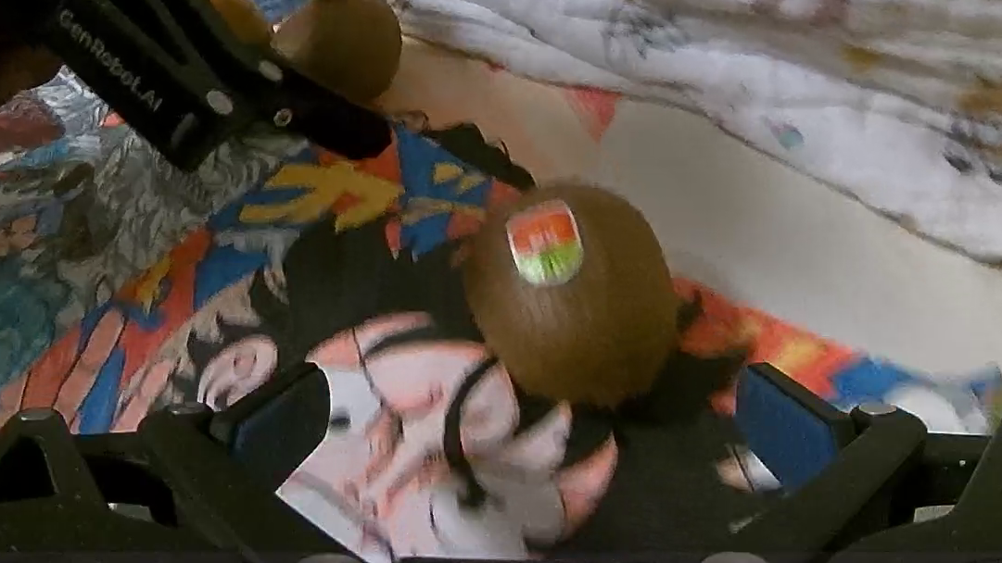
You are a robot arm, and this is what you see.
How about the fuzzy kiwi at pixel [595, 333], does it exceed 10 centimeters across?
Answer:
No
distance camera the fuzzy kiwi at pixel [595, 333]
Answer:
I'd estimate 171 millimeters.
